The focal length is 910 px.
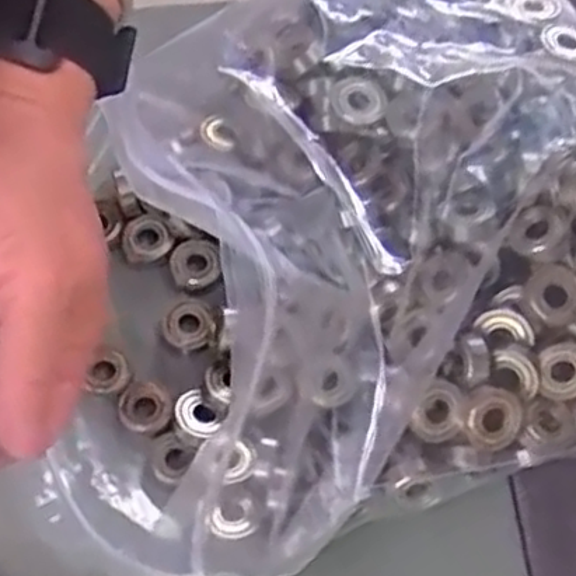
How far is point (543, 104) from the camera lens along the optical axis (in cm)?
32.5

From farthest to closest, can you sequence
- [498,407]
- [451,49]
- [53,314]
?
[451,49], [498,407], [53,314]

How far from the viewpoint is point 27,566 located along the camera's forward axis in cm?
32.3

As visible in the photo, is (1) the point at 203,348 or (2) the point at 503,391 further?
(1) the point at 203,348

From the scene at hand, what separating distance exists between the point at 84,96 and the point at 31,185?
41mm

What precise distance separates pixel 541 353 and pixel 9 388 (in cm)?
17.6

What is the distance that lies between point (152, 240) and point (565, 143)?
166mm

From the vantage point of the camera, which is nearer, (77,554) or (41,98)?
(41,98)

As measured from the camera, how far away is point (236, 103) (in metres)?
0.37

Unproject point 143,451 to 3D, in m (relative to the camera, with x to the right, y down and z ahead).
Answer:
(-0.054, 0.061, 0.343)

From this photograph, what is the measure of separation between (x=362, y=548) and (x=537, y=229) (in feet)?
0.43

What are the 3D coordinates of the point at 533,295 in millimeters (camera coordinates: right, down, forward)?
(85, 2, 315)

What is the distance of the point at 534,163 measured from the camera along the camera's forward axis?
32.2 cm

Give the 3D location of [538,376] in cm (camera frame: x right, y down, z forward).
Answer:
(8.6, 3.0, 31.2)

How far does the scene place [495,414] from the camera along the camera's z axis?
30.5 cm

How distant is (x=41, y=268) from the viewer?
261 millimetres

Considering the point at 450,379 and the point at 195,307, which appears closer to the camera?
the point at 450,379

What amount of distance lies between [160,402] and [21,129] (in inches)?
4.63

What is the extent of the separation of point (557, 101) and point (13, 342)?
0.20 meters

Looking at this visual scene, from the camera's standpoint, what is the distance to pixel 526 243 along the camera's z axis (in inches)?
12.57

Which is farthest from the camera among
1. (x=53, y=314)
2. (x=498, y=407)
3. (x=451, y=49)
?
(x=451, y=49)

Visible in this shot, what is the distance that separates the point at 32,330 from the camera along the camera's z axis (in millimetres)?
266

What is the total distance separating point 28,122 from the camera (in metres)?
0.27
